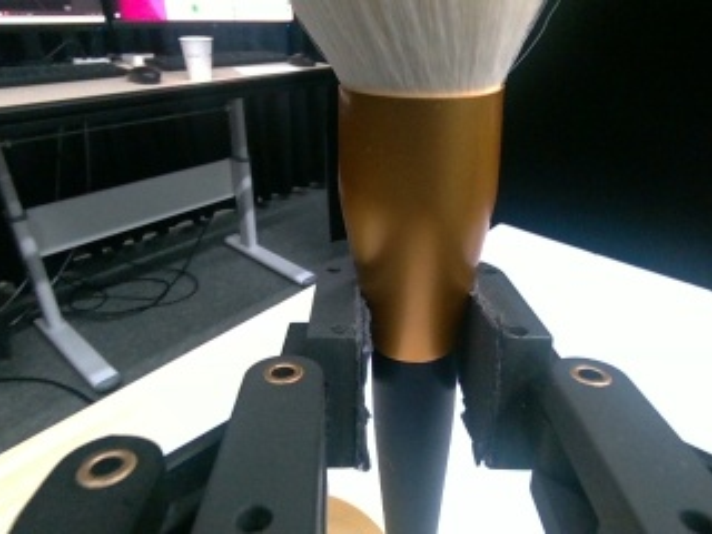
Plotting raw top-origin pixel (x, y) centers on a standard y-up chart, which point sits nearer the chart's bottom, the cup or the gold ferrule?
The cup
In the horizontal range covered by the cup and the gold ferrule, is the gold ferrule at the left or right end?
Right
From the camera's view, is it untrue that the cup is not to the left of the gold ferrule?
Yes
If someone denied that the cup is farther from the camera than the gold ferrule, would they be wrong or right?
Wrong
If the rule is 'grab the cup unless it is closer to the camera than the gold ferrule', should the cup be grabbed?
Yes
